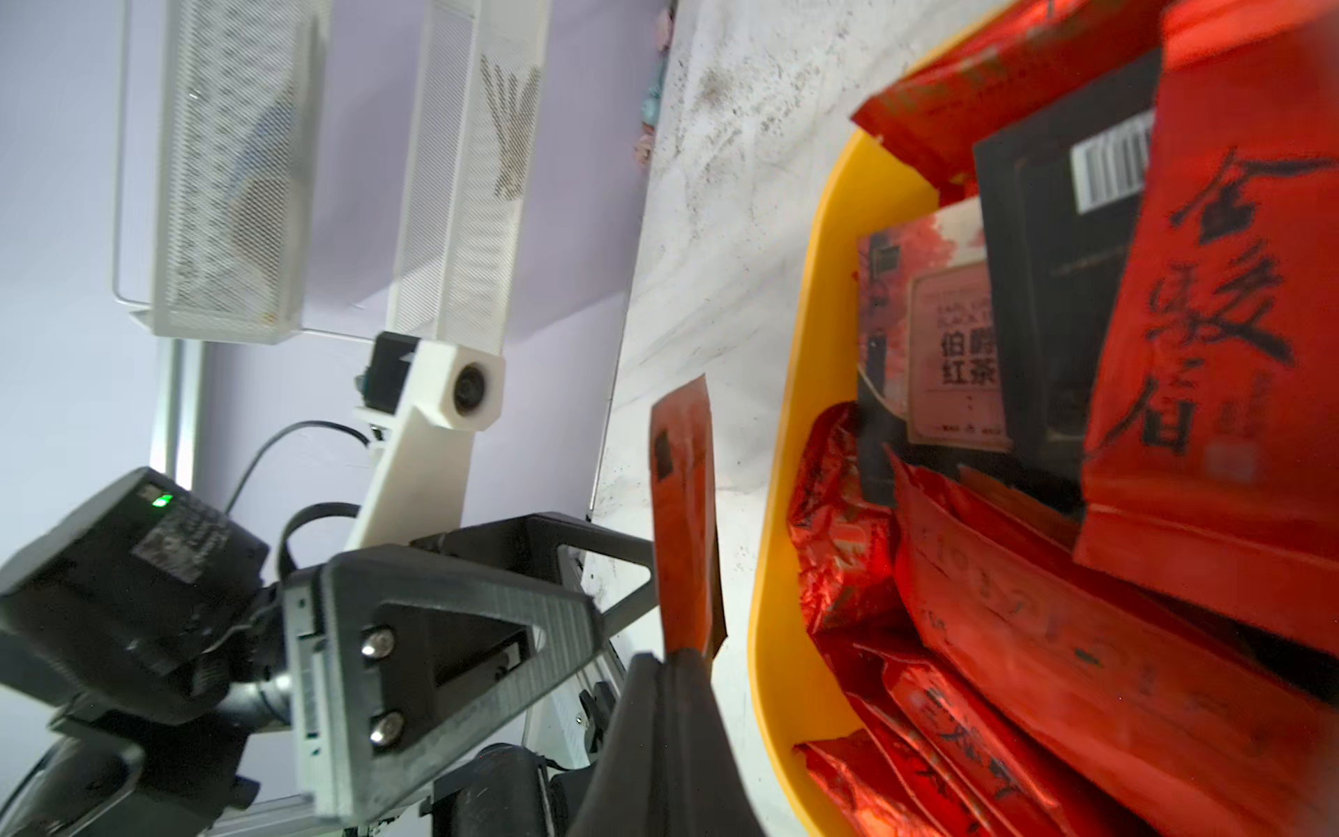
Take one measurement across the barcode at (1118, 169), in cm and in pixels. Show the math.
Physical size ≈ 1.6 cm
Edges: (1104, 131), (1128, 195)
Size in the image = √((1128 − 1104)² + (195 − 131)²) = 68 px
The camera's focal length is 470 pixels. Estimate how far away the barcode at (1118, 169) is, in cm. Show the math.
Depth = focal length × physical size ÷ size in the image = 470 × 1.6 ÷ 68 = 11.1 cm
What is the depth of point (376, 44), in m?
0.45
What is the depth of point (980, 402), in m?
0.13
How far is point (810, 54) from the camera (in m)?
0.30
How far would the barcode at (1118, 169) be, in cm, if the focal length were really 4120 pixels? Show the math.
Depth = focal length × physical size ÷ size in the image = 4120 × 1.6 ÷ 68 = 96.9 cm
